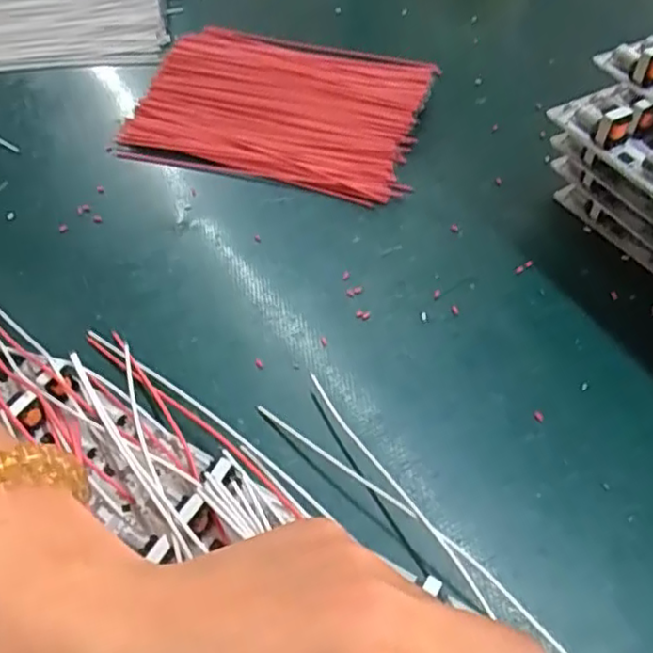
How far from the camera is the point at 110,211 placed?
30.9 centimetres

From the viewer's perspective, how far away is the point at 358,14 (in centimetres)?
45.2

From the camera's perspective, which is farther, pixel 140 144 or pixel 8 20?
pixel 8 20

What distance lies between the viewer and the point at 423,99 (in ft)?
1.112

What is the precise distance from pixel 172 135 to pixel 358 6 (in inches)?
7.33

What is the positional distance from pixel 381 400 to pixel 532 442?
55mm

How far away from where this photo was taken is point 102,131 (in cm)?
33.9

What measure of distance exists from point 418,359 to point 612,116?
11.2 centimetres

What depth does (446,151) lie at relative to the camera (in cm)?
32.9

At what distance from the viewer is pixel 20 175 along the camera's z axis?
32.6cm

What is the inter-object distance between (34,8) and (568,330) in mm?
353

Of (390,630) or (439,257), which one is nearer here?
(390,630)

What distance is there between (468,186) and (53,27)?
26.4 cm

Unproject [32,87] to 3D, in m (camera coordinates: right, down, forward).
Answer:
(-0.164, -0.133, 0.370)

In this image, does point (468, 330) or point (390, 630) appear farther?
point (468, 330)

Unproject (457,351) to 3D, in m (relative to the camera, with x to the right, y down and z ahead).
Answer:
(0.051, 0.010, 0.258)

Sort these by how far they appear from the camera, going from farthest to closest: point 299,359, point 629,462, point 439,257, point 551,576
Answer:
point 439,257 → point 299,359 → point 629,462 → point 551,576

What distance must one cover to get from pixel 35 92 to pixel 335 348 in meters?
0.239

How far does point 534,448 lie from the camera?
0.233 m

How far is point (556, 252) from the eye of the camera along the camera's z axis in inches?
11.29

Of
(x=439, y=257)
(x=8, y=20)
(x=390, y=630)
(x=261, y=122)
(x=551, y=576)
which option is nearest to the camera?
(x=390, y=630)

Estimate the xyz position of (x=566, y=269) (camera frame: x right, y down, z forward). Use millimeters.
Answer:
(102, -24, 282)

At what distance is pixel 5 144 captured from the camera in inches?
13.69
